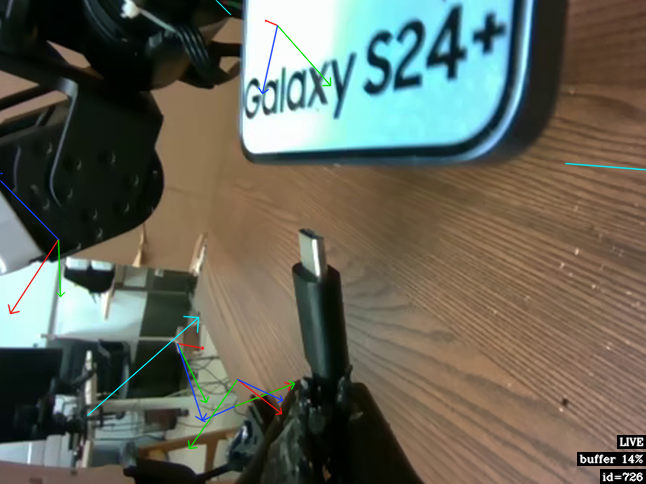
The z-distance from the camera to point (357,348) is 40 centimeters.
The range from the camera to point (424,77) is 6 centimeters.
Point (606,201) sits 22 centimeters from the camera.
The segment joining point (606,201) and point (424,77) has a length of 21 centimeters.
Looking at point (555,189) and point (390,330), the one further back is point (390,330).
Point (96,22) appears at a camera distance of 20 centimeters.
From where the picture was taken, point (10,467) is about 31 centimeters away.
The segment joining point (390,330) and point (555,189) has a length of 17 centimeters.
